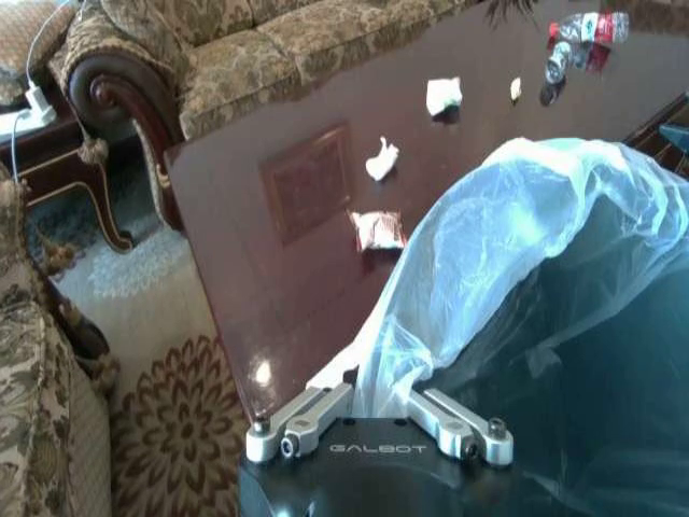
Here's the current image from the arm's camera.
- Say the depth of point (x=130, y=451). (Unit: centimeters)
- 111 cm
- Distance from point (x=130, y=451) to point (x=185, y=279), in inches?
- 22 in
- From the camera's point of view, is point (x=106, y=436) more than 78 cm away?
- yes
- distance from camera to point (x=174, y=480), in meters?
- 1.04 m
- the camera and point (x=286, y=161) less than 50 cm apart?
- no
